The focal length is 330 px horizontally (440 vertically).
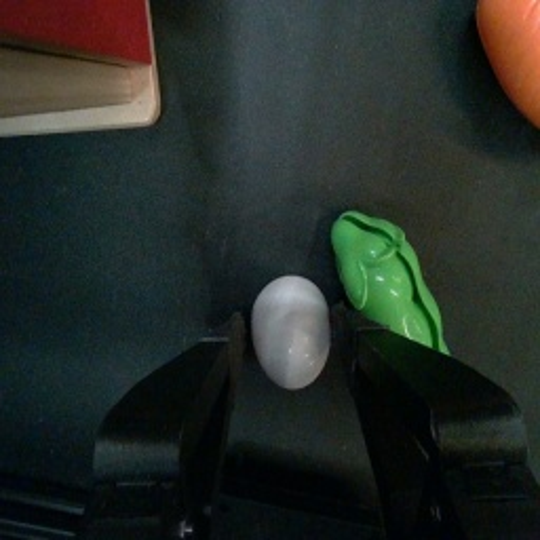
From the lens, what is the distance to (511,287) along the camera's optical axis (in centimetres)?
15.4

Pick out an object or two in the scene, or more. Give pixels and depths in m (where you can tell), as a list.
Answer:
- wooden block (74, 89)
- green pea pod (393, 279): 0.126 m

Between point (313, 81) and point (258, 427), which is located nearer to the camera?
point (313, 81)

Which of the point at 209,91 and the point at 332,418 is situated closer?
the point at 209,91

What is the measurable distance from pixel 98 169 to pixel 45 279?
49 mm

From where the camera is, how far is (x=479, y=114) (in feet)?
0.43

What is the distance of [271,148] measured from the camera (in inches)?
5.29

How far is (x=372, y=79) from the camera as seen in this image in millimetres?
127

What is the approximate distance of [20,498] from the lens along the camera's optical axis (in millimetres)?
188

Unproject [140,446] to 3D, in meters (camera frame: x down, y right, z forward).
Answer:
(0.028, -0.028, 0.070)

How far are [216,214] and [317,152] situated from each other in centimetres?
4.7

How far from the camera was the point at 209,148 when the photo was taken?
134 mm

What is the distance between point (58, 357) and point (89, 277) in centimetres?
4.0

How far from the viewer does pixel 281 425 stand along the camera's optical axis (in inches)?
7.03

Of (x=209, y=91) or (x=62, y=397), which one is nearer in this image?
(x=209, y=91)

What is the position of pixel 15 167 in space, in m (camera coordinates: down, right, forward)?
(-0.033, -0.106, 0.136)

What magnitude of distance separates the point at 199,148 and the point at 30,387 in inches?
5.14

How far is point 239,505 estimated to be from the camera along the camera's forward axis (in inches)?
6.80
